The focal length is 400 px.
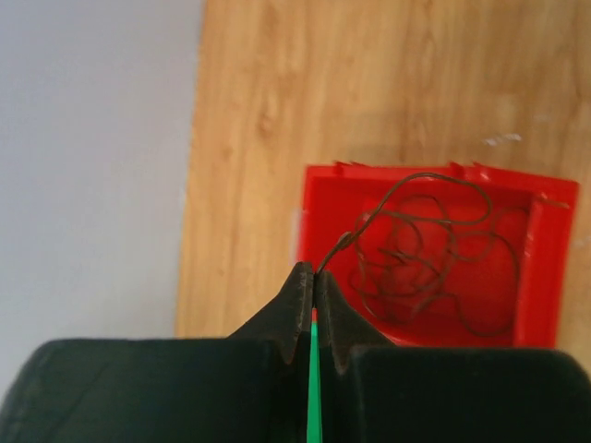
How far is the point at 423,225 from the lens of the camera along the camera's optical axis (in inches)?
12.66

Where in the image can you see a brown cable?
(432,250)

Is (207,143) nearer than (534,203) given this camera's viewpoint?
No

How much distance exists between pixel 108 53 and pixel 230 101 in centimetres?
14.6

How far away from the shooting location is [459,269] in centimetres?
30.3

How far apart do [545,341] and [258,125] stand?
35.7 cm

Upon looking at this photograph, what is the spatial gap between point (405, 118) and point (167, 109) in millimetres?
333

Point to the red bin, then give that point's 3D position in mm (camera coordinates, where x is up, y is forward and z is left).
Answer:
(554, 277), at (-34, 234, -159)

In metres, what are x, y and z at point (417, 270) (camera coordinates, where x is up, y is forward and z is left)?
(-0.041, 0.326, -0.102)

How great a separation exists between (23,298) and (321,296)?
18.08 inches

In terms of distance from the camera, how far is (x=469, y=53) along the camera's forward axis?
0.303 m

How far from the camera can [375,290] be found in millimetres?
350

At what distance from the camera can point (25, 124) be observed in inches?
16.78

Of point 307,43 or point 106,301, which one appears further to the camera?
point 106,301

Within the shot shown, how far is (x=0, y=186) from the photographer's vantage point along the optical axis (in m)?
0.419

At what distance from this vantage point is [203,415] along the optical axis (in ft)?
0.102

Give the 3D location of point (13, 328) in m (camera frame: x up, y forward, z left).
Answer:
(-0.116, 0.446, 0.306)

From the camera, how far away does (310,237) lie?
0.314m

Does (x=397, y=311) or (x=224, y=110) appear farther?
(x=224, y=110)
